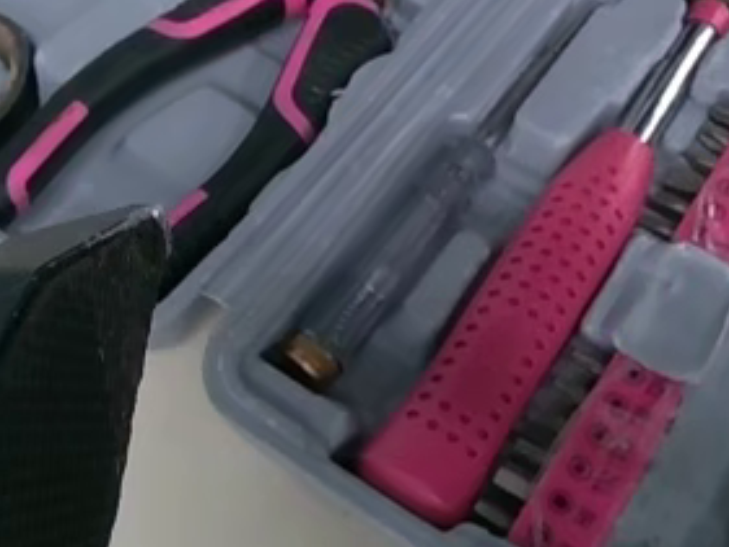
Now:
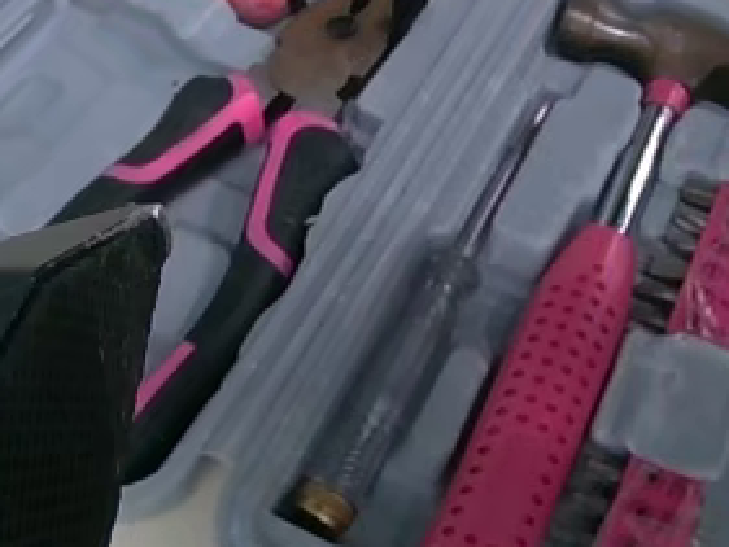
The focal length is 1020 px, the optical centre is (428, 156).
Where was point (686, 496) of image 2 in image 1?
[663, 395]
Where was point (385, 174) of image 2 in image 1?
[415, 58]
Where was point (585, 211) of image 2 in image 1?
[609, 116]
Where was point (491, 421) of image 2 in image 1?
[483, 301]
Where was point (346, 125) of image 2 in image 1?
[386, 9]
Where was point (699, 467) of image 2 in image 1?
[681, 370]
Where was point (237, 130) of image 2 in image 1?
[278, 0]
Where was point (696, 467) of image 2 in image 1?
[678, 370]
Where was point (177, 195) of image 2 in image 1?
[214, 58]
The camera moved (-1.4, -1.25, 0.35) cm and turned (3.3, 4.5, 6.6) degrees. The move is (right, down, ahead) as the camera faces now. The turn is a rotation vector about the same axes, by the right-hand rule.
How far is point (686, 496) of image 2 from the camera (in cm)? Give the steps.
Same point in image 1: (663, 395)
Lens distortion: small
With the camera's turn undone = (663, 395) rotated by (-3.3, -4.5, -6.6) degrees = (612, 429)
Disparity in x = 612 - 686 = -74 px
Pixels from centre = 612 - 428 = 184 px
Depth = (focal length * move right - pixels from centre * move ahead) / disparity = (1020 * (-1.4) - 184 * 0.35) / (-74) = (-1428 - 64.4) / (-74) = -1492.4 / (-74) = 20.2 cm
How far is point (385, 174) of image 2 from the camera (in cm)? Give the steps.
Same point in image 1: (415, 58)
Lens distortion: small
With the camera's turn undone = (415, 58) rotated by (-3.3, -4.5, -6.6) degrees = (327, 123)
Disparity in x = 327 - 385 = -58 px
Pixels from centre = 327 - 428 = -101 px
Depth = (focal length * move right - pixels from centre * move ahead) / disparity = (1020 * (-1.4) - (-101) * 0.35) / (-58) = (-1428 - (-35.35)) / (-58) = -1392.65 / (-58) = 24.0 cm
